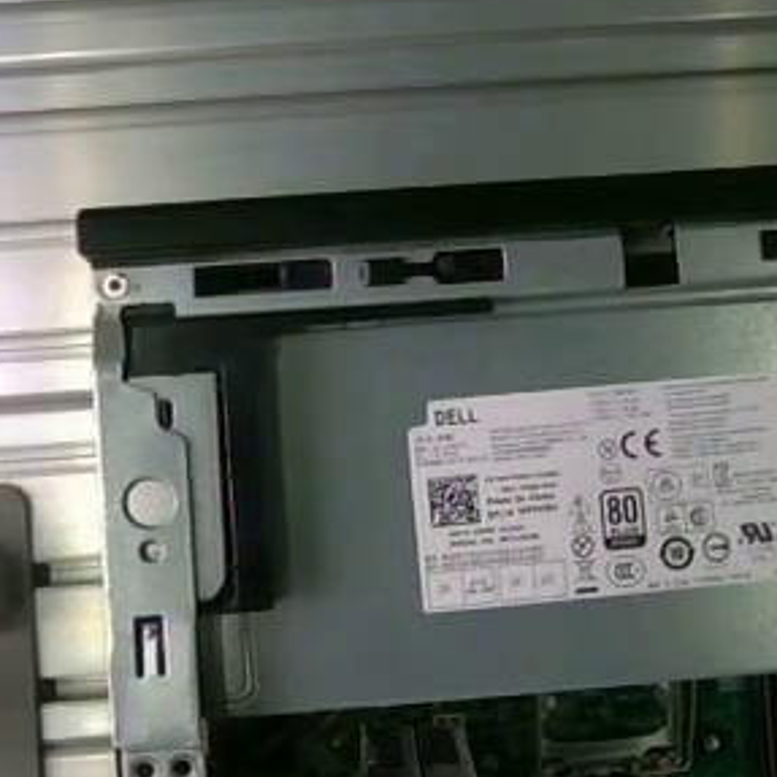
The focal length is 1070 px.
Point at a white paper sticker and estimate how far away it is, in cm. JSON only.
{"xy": [607, 491], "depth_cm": 21.7}
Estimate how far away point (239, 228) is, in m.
0.207
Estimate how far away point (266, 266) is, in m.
0.209
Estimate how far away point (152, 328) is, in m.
0.206
